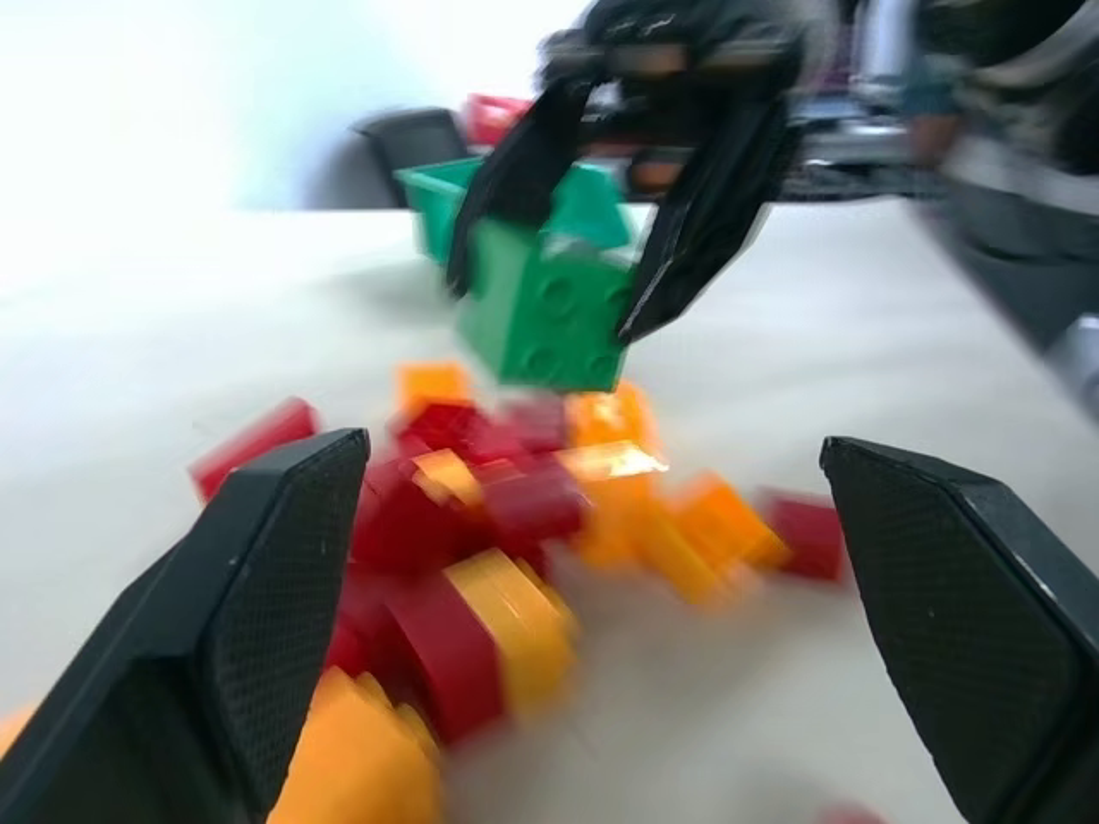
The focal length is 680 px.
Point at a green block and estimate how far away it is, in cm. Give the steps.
Pixel: (540, 313)
Opposite edges: (531, 385), (557, 249)
Span in the image = √((557 − 531)² + (385 − 249)²) = 138 px
Actual span ≈ 3.7 cm
Distance = focal length × actual span ÷ span in the image = 680 × 3.7 ÷ 138 = 18.2 cm
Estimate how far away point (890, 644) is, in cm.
8.5
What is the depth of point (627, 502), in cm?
23.1
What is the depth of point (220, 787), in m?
0.06
